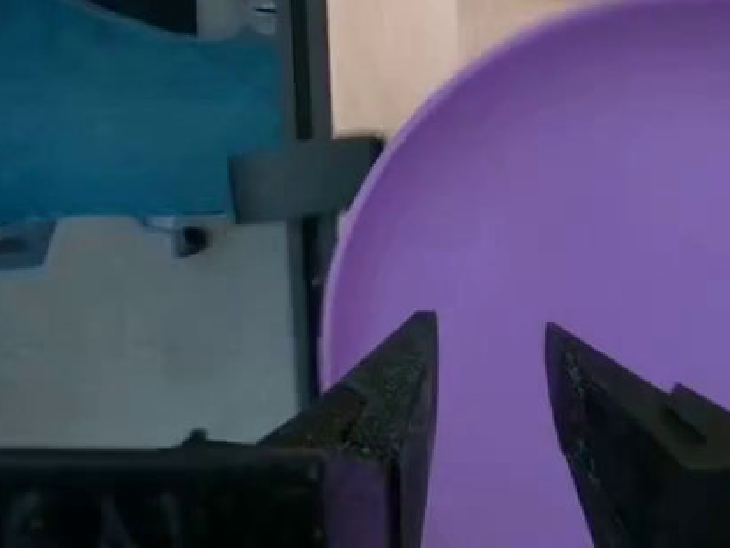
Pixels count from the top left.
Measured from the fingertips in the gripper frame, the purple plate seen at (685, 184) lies 0.065 meters to the right, 0.010 meters up and 0.067 meters forward.
